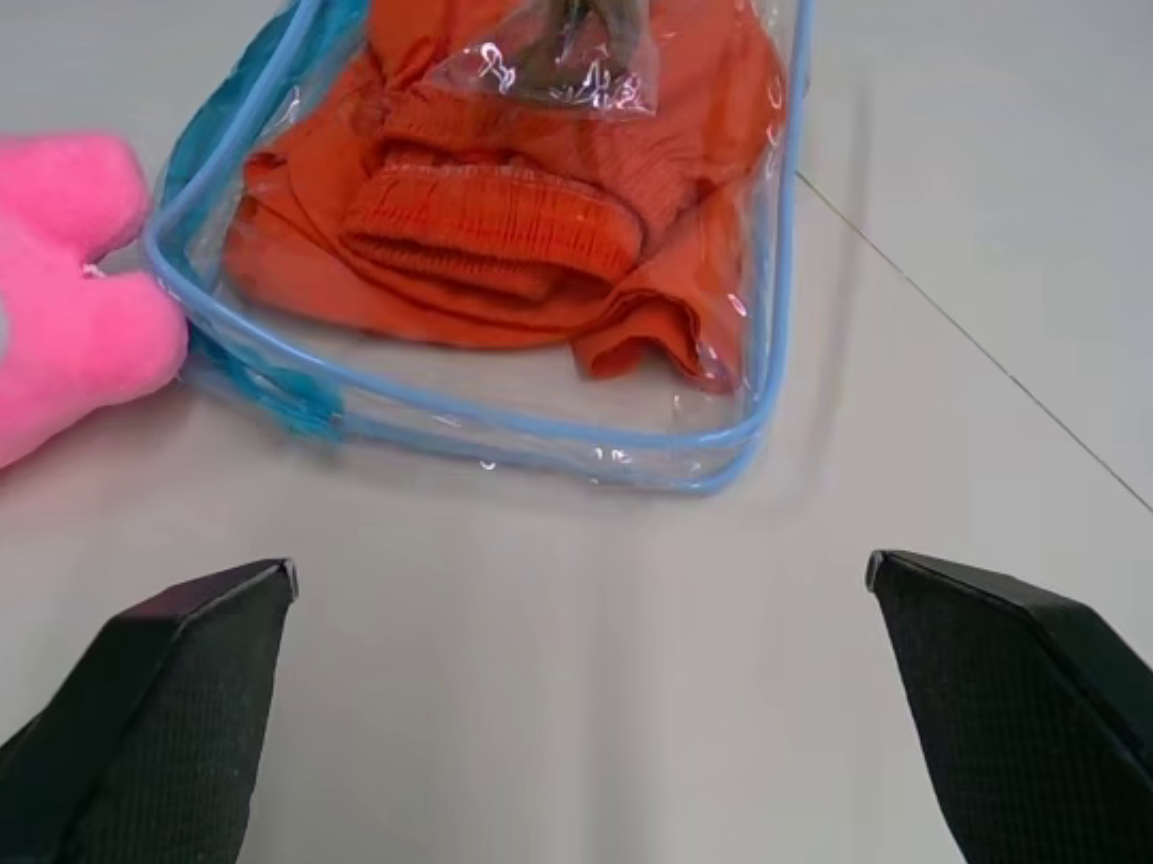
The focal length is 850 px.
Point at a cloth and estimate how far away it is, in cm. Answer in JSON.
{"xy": [423, 212], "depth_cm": 26.1}
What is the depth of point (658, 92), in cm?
28.3
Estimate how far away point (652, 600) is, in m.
0.24
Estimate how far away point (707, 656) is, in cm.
23.0
